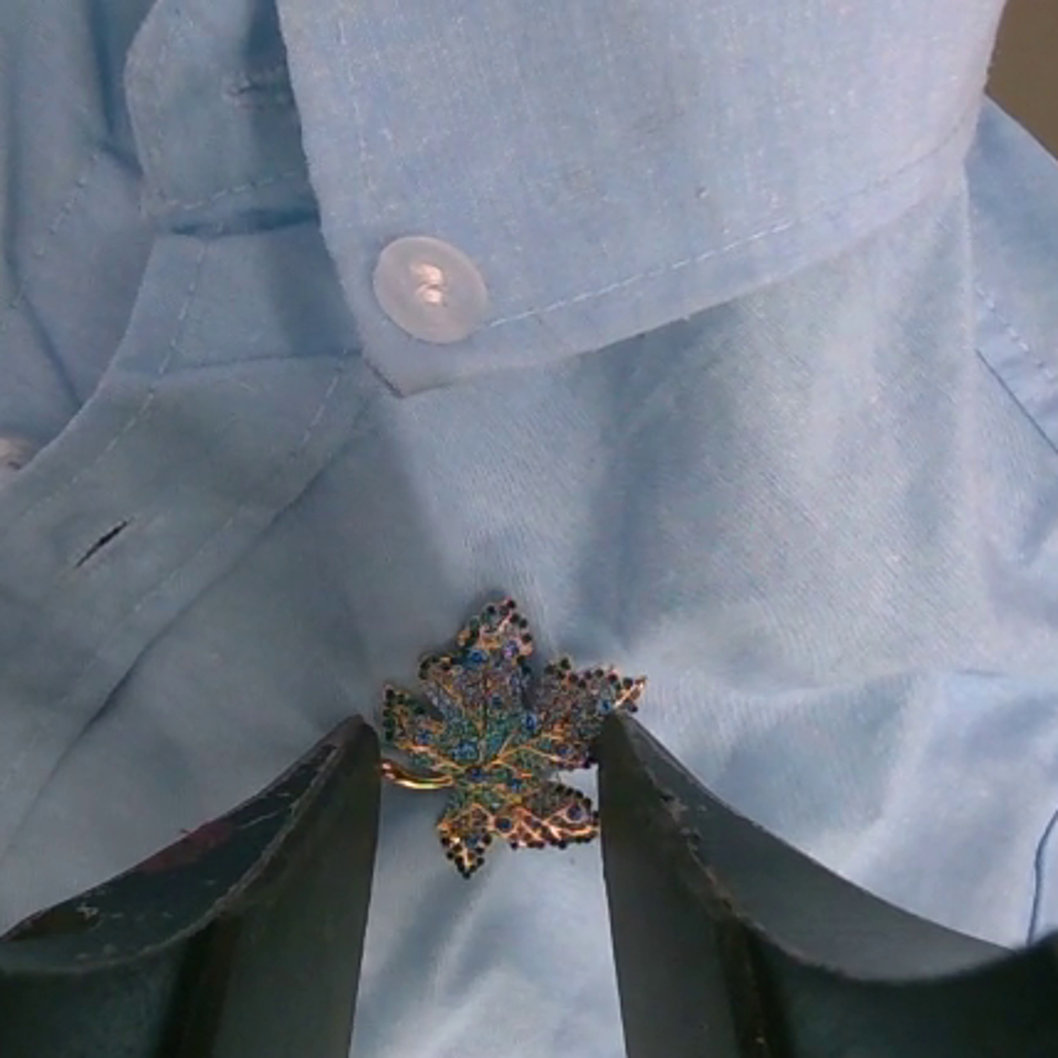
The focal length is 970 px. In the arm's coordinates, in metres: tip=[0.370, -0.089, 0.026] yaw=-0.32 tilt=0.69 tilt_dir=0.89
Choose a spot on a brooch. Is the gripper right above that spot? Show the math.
Brooch: pixel (503, 740)
Spot straight below the gripper: (487, 730)
Error right in the image: about 0.001 m
Error up in the image: about -0.001 m
Image right, in the arm's axes = (cos(yaw), sin(yaw)) = (cos(-0.32), sin(-0.32)) = (0.949, -0.315)
Image up, in the arm's axes = (-sin(yaw), cos(yaw)) = (0.315, 0.949)
Move = error right * image right + error up * image up = 0.001 * (0.949, -0.315) + (-0.001) * (0.315, 0.949) = (0.001, -0.001) m
New position = tip + move = (0.370, -0.089) + (0.001, -0.001) = (0.371, -0.090) m
Distance to move = sqrt(0.001^2 + (-0.001)^2) = 0.001 m
Lined up (within 0.02 m)? 0.001 < 0.02, so yes
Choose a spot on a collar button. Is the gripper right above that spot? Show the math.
Collar button: pixel (428, 287)
Spot straight below the gripper: (487, 730)
Error right in the image: about -0.016 m
Error up in the image: about 0.062 m
Image right, in the arm's axes = (cos(yaw), sin(yaw)) = (cos(-0.32), sin(-0.32)) = (0.949, -0.315)
Image up, in the arm's axes = (-sin(yaw), cos(yaw)) = (0.315, 0.949)
Move = error right * image right + error up * image up = -0.016 * (0.949, -0.315) + 0.062 * (0.315, 0.949) = (0.004, 0.064) m
New position = tip + move = (0.370, -0.089) + (0.004, 0.064) = (0.374, -0.025) m
Distance to move = sqrt(0.004^2 + 0.064^2) = 0.064 m
Lined up (within 0.02 m)? 0.064 >= 0.02, so no
